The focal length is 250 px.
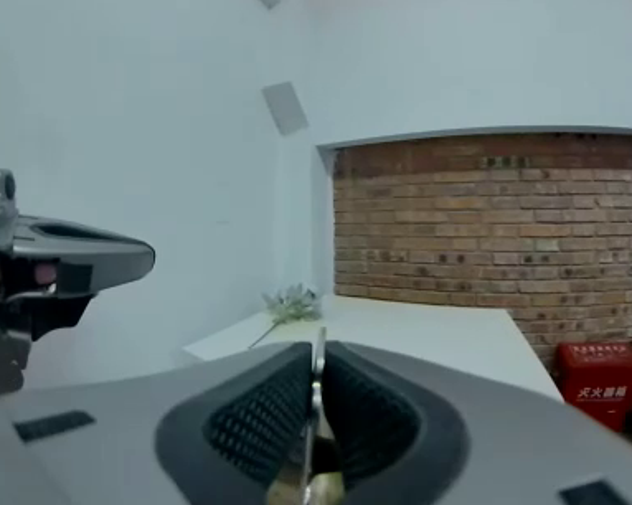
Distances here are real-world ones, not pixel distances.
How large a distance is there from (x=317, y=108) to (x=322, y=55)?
288 millimetres

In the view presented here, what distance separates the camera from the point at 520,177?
0.852 m

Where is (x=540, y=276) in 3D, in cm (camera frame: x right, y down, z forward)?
(94.9, 12.9, 85.7)

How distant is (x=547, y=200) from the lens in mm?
815

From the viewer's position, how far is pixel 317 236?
1.108 m

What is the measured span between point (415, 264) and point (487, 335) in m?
0.517

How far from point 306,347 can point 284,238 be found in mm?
1004

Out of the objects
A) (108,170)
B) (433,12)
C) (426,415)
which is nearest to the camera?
(426,415)

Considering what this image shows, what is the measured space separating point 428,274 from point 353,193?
509 millimetres

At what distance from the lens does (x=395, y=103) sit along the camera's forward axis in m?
0.891

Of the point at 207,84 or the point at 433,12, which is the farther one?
the point at 433,12

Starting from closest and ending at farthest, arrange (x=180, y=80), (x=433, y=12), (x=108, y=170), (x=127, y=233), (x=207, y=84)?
(x=108, y=170) → (x=127, y=233) → (x=180, y=80) → (x=207, y=84) → (x=433, y=12)

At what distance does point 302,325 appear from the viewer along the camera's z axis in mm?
732

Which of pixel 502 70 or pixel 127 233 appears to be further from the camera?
pixel 502 70

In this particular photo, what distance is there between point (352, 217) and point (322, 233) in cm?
17.0

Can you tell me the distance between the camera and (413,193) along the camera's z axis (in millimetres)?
1054

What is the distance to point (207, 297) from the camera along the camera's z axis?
75.6 cm

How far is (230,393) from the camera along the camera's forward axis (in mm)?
67

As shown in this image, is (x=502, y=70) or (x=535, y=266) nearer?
(x=502, y=70)

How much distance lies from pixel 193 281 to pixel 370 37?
124.7cm

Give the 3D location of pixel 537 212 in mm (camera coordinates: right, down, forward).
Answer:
(932, -143, 839)

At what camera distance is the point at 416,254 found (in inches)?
42.38

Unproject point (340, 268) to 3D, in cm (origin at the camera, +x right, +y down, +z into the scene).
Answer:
(12.2, 7.9, 123.3)
